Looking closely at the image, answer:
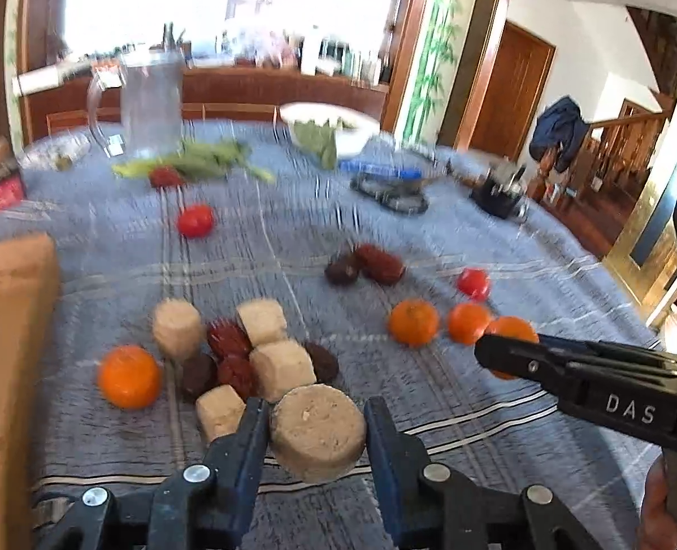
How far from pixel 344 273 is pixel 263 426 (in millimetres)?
162

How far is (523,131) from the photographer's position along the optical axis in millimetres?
4027

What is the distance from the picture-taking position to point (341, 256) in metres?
0.253

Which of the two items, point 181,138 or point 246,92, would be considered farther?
point 246,92

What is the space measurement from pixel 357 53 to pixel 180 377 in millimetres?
931

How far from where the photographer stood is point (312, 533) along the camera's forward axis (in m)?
0.117

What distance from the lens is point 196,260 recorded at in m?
0.247

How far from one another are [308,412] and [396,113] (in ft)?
3.259

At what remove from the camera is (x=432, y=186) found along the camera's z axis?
1.574 ft

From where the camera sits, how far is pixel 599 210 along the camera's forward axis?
2.354m

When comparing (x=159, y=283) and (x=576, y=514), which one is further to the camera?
(x=159, y=283)

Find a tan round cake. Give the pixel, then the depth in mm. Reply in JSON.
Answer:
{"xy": [319, 433], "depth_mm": 98}

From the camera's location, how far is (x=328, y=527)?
121 millimetres

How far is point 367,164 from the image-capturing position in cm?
46.9

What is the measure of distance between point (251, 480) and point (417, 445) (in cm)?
4.6

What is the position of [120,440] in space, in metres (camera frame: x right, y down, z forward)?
(-0.104, 0.077, 0.128)

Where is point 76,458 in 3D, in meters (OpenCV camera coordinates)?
(-0.122, 0.082, 0.110)

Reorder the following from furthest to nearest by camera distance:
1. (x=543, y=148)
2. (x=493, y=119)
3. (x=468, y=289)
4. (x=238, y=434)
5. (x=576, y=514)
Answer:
1. (x=493, y=119)
2. (x=543, y=148)
3. (x=468, y=289)
4. (x=576, y=514)
5. (x=238, y=434)
